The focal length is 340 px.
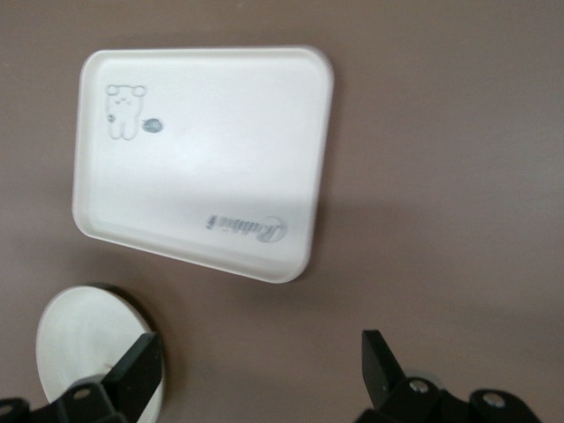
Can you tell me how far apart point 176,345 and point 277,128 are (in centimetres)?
26.9

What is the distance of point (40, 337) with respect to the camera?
0.444 m

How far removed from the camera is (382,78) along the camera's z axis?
0.968 feet

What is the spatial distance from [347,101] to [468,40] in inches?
4.11

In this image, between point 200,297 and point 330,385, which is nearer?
point 330,385

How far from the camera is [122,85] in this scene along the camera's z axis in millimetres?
391

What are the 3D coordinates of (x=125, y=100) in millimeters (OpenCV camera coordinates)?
(-183, -129, 390)

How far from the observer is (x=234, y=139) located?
1.128 feet

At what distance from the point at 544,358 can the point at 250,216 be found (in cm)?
27.3

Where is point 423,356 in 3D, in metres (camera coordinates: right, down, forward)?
(0.122, 0.126, 0.296)

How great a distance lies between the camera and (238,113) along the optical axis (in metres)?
0.340

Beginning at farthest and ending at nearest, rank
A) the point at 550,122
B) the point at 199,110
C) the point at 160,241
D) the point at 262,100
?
1. the point at 160,241
2. the point at 199,110
3. the point at 262,100
4. the point at 550,122

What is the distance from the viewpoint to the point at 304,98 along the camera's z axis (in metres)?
0.316

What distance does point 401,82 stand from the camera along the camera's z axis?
290 mm

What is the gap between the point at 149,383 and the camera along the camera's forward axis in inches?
5.33

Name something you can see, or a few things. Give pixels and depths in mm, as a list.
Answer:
- plate (78, 344): 439 mm

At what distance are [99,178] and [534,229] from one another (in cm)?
44.9

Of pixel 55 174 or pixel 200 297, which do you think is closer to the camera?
pixel 200 297
